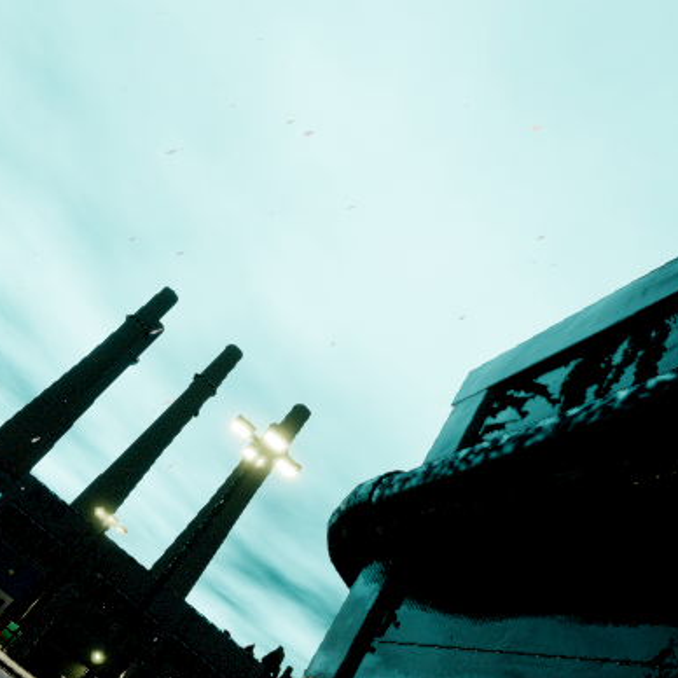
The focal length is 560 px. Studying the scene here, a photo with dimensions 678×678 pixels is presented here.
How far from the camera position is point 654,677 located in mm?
4197

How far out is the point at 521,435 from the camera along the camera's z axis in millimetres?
5711

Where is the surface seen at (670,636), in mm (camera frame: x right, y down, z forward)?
(2488, 2305, 4374)

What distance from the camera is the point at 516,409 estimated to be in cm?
937

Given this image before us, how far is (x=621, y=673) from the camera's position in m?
4.40

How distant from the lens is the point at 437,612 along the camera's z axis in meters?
6.78

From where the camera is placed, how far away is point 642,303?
8396 mm

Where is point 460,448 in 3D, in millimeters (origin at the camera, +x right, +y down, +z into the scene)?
(1982, 1920, 9599)

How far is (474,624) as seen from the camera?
20.0 ft

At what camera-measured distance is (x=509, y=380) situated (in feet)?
33.4

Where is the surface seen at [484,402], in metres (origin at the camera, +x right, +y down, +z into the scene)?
(2.52, 1.23, 10.30)

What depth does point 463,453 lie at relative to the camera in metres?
6.47
